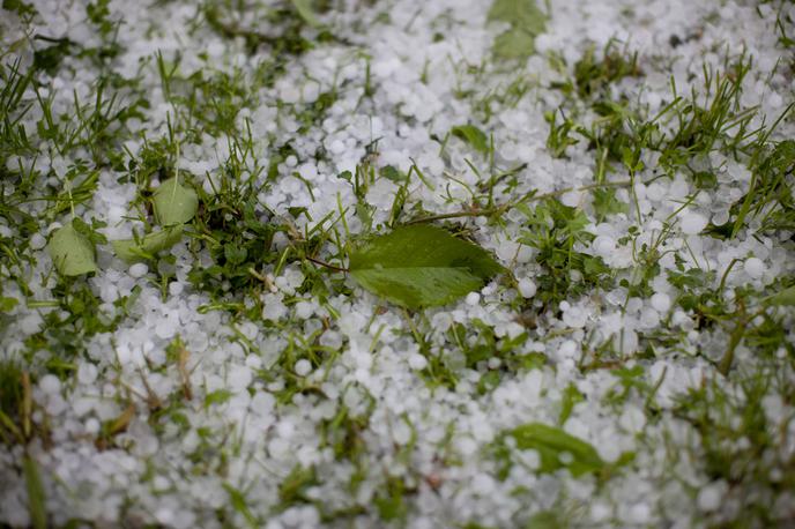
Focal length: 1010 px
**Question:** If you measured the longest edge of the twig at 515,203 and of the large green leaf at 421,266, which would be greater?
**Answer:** the twig

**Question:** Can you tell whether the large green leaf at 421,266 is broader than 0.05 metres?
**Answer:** no

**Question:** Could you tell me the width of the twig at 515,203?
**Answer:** 0.003 metres

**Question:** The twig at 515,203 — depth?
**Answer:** 0.477 metres

